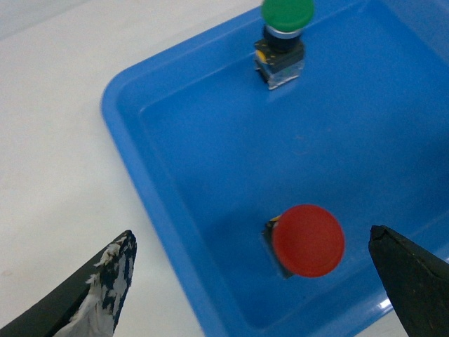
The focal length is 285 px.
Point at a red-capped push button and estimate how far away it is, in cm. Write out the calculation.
Pixel: (308, 241)
Endpoints: (289, 209), (326, 275)
Apparent size = √((326 - 289)² + (275 - 209)²) = 76 px
Actual size ≈ 3.7 cm
Distance = focal length · actual size / apparent size = 285 · 3.7 / 76 = 13.9 cm
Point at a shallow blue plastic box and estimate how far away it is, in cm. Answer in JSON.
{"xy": [176, 204], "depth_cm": 22.7}
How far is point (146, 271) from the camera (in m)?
0.22
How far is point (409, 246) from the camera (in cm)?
8.5
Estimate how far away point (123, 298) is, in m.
0.09
